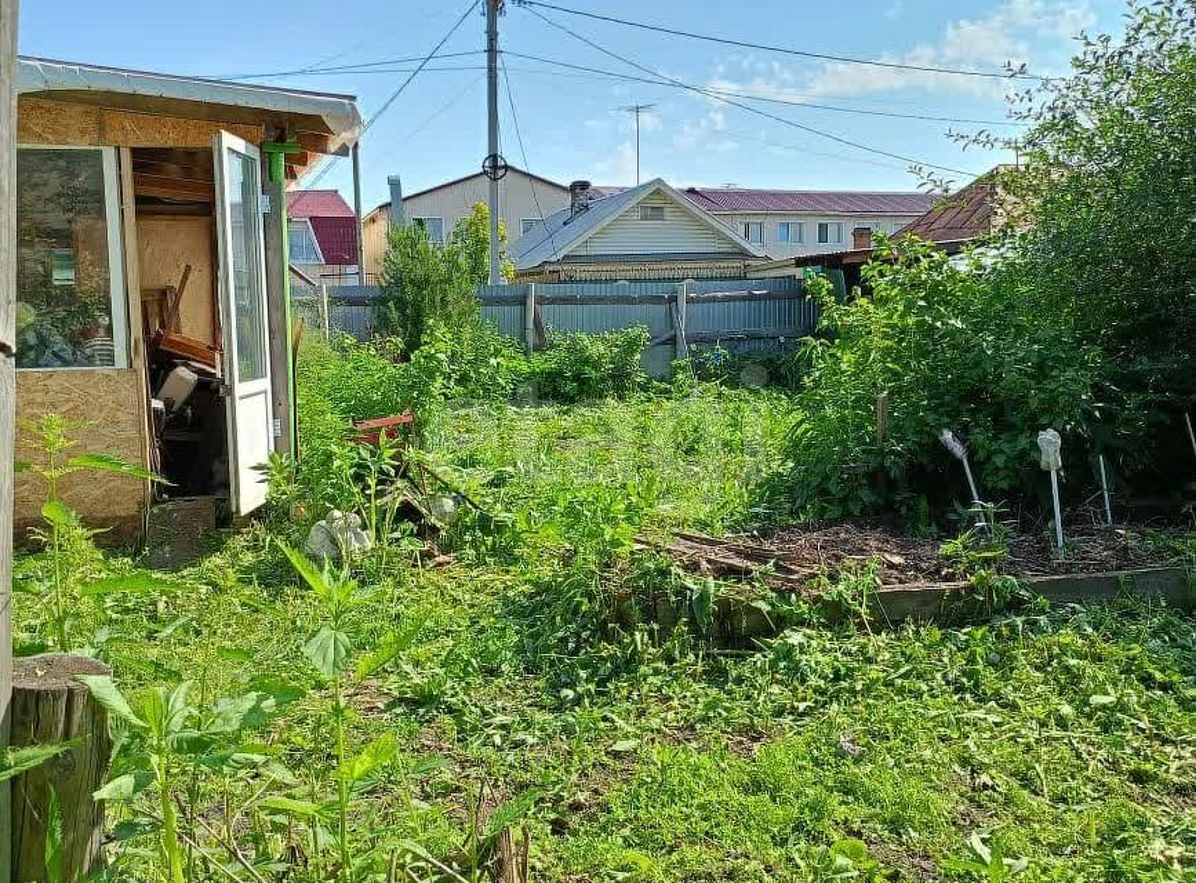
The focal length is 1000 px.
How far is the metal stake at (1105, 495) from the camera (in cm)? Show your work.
Edge pixels: (1100, 453), (1110, 527)
Real size: about 40.8 cm
Size in pixels = sqrt((1110 - 1100)^2 + (527 - 453)^2) = 75 px
Distance = focal length * real size / size in pixels = 1000 * 40.8 / 75 = 544.0 cm
